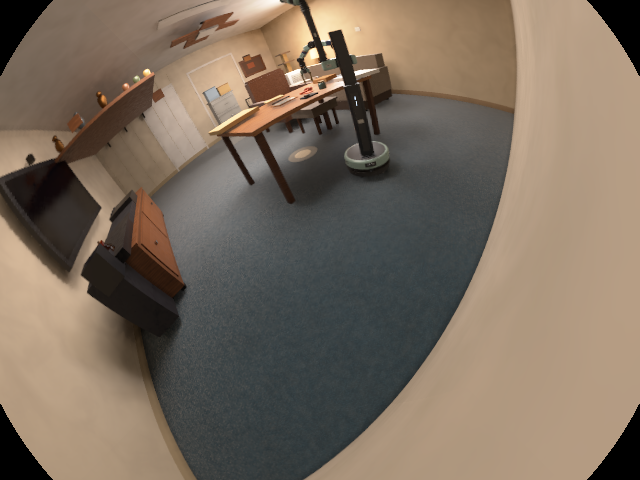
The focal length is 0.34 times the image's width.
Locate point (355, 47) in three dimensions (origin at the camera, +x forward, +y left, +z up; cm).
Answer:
(324.5, -74.8, 405.7)

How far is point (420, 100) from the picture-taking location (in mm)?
3056

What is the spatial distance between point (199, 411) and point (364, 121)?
2.427 m

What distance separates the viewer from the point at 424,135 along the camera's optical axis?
7.140 feet

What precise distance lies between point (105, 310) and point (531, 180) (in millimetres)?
2563

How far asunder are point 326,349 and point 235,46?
23.018ft

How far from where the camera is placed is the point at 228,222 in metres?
2.149

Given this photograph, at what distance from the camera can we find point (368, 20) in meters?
2.535

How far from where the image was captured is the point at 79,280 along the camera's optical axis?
1.038 metres

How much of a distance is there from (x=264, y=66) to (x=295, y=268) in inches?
253.83

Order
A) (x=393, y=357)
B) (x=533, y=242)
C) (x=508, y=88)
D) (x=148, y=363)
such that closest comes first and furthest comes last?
1. (x=533, y=242)
2. (x=393, y=357)
3. (x=148, y=363)
4. (x=508, y=88)

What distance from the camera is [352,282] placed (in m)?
1.288

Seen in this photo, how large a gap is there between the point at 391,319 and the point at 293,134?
324.9 cm

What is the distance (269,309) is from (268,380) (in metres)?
0.464

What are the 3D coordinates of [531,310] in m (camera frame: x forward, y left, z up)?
(0.074, -0.117, -0.039)

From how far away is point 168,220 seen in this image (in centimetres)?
283.7

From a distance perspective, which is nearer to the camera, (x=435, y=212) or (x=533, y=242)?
(x=533, y=242)

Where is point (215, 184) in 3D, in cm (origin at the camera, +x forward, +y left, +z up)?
(299.1, 160.7, 85.4)

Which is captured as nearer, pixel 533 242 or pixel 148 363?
pixel 533 242

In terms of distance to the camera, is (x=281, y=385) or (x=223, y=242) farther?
(x=223, y=242)

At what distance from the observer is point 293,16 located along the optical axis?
127.36 inches

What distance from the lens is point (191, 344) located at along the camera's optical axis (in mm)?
1300

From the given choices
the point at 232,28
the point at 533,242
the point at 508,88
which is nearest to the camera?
the point at 533,242
